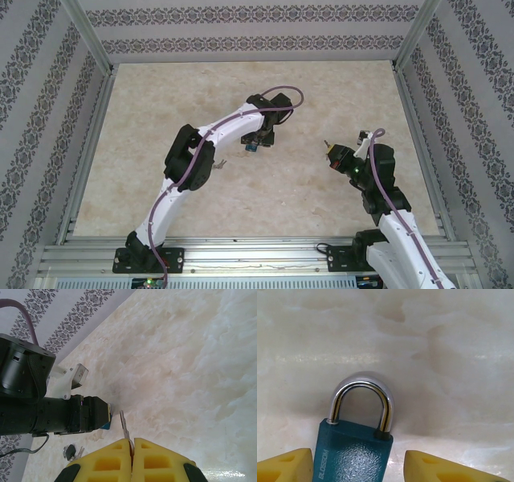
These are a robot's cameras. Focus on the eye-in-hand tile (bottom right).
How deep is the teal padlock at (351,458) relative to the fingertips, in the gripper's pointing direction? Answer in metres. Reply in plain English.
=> 0.006 m along the approach axis.
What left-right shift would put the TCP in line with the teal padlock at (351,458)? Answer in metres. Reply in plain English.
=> Should be 0.003 m to the left.
